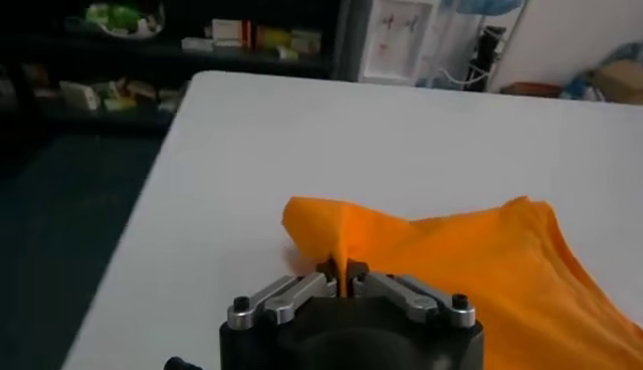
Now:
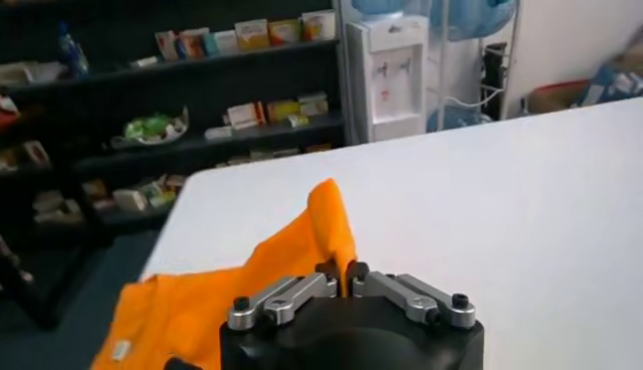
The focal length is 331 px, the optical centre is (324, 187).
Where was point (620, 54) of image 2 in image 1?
[592, 71]
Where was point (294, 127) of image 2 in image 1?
[282, 58]
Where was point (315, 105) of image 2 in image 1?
[309, 42]
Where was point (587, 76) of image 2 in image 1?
[560, 84]
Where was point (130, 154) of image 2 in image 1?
[88, 42]
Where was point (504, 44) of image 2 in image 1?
[503, 30]
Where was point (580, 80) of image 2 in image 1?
[554, 86]
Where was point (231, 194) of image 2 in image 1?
[247, 102]
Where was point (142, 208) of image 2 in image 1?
[93, 108]
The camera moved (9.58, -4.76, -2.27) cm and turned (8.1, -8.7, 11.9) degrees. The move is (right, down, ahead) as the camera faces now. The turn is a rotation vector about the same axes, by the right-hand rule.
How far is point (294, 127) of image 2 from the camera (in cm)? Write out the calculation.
Match in image 1: (282, 58)
Lens distortion: small
Corrected for the turn = (282, 58) rotated by (-8.1, 8.7, -11.9) degrees = (313, 116)
Shift in x = 313 − 294 = 19 px
Pixels from centre = 313 − 324 = -11 px
Depth = (focal length × move right − pixels from centre × move ahead) / shift = (331 × 9.58 − (-11) × (-2.27)) / 19 = (3170.98 − 24.97) / 19 = 3146.01 / 19 = 165.6 cm
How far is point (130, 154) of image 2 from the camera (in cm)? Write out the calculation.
Match in image 1: (88, 42)
Lens distortion: small
Corrected for the turn = (88, 42) rotated by (-8.1, 8.7, -11.9) degrees = (147, 144)
Shift in x = 147 − 130 = 17 px
Pixels from centre = 147 − 324 = -177 px
Depth = (focal length × move right − pixels from centre × move ahead) / shift = (331 × 9.58 − (-177) × (-2.27)) / 17 = (3170.98 − 401.79) / 17 = 2769.19 / 17 = 162.9 cm
